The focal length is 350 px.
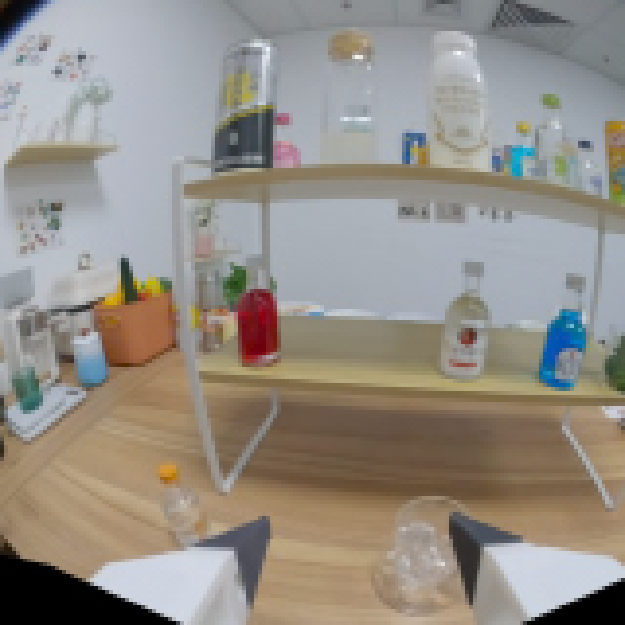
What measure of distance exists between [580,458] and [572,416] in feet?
0.44

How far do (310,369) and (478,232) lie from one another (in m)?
1.92

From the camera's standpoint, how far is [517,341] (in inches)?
14.06

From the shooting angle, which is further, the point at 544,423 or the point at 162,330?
the point at 162,330

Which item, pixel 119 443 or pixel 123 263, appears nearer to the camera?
pixel 119 443

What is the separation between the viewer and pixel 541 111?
1527mm

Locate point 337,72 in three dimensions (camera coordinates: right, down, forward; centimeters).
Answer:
(1.3, -20.2, 22.9)

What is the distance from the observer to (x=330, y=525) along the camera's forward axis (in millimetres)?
298

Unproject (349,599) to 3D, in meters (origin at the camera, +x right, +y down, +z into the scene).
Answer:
(0.024, 0.238, 0.209)

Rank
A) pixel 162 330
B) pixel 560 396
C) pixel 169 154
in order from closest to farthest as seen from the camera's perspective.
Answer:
pixel 560 396 < pixel 162 330 < pixel 169 154

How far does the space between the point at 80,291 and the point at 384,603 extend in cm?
87.6

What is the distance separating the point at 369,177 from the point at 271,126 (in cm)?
10.8

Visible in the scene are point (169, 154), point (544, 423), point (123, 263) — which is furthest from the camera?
point (169, 154)

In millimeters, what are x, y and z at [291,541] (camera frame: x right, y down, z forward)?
(-27, 220, 279)

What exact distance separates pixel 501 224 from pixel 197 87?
73.64 inches

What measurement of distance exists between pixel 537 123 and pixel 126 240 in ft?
7.63

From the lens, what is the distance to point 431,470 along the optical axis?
1.211 ft

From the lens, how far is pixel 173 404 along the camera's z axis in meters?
0.56

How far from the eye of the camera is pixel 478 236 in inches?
73.13

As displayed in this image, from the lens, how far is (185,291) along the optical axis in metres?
0.29

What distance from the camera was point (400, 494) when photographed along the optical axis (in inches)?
13.25

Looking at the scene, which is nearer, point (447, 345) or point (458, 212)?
point (447, 345)

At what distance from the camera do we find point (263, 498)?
34.1cm
